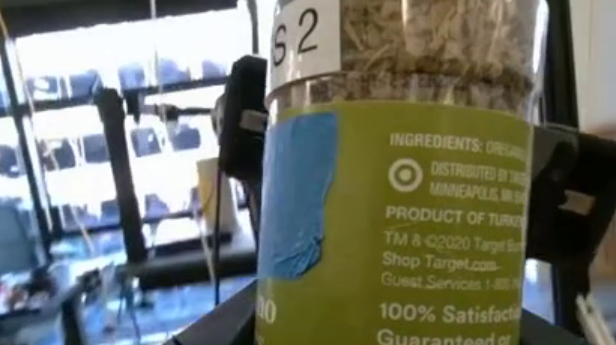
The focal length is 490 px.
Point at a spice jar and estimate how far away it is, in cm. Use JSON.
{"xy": [410, 26], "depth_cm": 6.6}
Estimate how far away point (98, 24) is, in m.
2.99
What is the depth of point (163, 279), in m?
1.06
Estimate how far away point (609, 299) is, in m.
2.96
